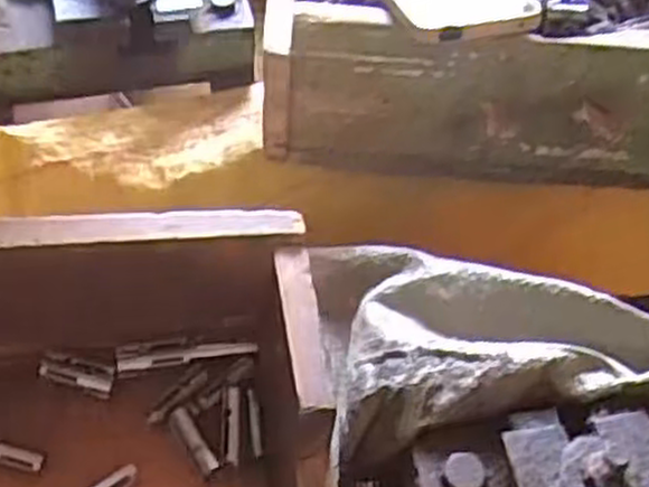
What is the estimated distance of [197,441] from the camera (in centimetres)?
43.3

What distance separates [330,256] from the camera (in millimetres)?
499

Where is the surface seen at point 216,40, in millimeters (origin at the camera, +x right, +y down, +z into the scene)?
(-78, -146, 630)

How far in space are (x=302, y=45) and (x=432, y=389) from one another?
22.2 cm

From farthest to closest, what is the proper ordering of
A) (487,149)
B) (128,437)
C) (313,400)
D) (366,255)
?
1. (487,149)
2. (366,255)
3. (128,437)
4. (313,400)

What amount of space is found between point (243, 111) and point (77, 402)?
0.853 feet

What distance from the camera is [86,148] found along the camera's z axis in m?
0.581

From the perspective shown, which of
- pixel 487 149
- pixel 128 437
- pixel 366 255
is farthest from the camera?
pixel 487 149

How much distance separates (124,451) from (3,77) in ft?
0.999

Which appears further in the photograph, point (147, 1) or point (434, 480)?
point (147, 1)

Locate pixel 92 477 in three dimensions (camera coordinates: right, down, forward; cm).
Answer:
(-10.9, 11.0, 42.1)

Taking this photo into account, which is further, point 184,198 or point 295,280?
point 184,198

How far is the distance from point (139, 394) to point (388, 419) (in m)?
0.126

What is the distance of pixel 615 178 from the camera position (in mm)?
579

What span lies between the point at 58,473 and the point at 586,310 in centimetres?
27.2

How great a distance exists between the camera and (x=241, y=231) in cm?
42.0

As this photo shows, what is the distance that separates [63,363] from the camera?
0.447 metres

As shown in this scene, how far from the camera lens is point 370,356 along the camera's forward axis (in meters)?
0.446

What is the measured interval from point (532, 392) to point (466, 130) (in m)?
0.203

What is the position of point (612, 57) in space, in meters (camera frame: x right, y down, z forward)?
(0.175, -0.113, 0.520)

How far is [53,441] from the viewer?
427 mm

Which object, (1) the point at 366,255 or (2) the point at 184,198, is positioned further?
(2) the point at 184,198

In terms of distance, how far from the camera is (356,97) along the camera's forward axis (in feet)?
1.793
